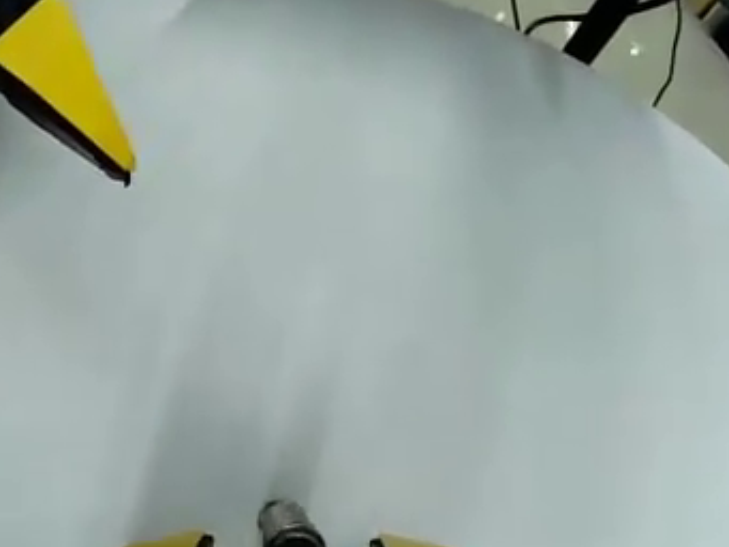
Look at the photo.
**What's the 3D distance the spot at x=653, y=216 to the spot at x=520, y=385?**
The spot at x=653, y=216 and the spot at x=520, y=385 are 16.5 centimeters apart.

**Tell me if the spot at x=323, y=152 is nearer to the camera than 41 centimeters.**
Yes.

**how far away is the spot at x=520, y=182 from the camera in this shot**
The spot at x=520, y=182 is at a depth of 22.5 centimeters.

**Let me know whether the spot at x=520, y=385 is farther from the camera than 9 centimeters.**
Yes.

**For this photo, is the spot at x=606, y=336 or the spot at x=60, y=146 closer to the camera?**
From the camera's viewpoint, the closer of the spot at x=606, y=336 and the spot at x=60, y=146 is the spot at x=60, y=146.

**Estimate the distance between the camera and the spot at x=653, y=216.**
The spot at x=653, y=216 is at a depth of 25.0 centimeters.

